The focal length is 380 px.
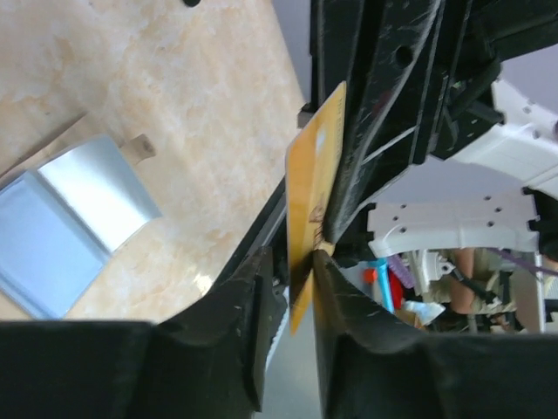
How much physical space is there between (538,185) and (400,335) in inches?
14.07

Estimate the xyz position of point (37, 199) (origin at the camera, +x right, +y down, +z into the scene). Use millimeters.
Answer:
(-174, -7, 274)

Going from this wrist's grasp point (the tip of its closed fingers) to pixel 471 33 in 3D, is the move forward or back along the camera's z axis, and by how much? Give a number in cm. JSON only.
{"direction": "forward", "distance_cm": 7.5}

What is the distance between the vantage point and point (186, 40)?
0.441 meters

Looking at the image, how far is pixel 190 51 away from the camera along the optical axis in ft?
1.468

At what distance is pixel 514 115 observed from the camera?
298 millimetres

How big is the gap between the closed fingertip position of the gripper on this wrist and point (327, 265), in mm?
31

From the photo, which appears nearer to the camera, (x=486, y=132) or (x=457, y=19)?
(x=457, y=19)

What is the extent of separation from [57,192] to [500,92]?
1.180ft

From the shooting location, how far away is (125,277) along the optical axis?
0.345 m

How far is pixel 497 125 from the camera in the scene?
28.8cm

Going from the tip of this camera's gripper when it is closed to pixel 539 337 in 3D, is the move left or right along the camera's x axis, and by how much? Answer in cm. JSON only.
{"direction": "right", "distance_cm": 1.8}

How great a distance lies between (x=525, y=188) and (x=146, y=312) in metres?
0.440

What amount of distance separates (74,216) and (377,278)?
0.825 metres

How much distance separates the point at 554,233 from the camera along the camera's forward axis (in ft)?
1.300

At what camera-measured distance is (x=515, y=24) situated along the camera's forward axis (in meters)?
0.215

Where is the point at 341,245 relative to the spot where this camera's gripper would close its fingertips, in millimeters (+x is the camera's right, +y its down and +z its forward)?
(83, 31, 374)

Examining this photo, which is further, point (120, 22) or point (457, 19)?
point (120, 22)

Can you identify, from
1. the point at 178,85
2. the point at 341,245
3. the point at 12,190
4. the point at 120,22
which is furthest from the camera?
the point at 341,245

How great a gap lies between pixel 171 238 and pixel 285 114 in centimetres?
34.2

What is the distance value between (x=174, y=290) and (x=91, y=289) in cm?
9.5

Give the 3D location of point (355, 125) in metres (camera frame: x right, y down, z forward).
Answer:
(0.032, -0.035, 0.155)

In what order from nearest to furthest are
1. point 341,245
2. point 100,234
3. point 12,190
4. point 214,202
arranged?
point 12,190 → point 100,234 → point 214,202 → point 341,245

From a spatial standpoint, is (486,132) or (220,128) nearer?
(486,132)

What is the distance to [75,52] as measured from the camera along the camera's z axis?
0.318 m

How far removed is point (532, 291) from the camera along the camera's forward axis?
101.9cm

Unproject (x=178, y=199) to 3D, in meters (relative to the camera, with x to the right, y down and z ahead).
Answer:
(-0.109, -0.011, 0.411)
